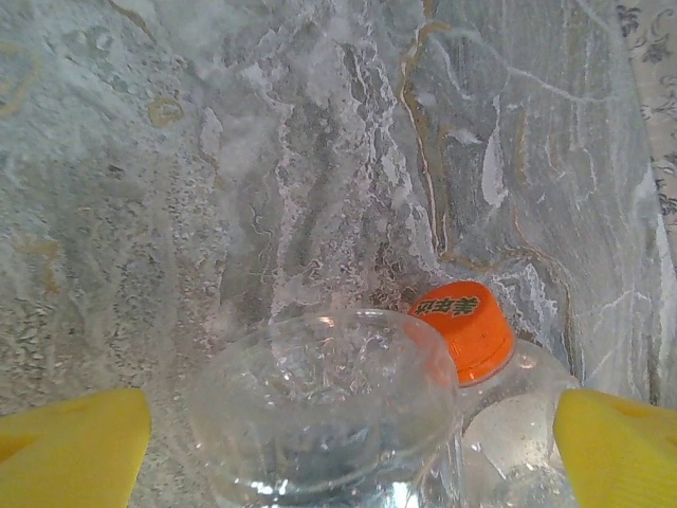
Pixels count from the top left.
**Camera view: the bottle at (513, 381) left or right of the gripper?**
Right, judging by the image.

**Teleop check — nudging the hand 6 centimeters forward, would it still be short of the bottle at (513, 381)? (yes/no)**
No

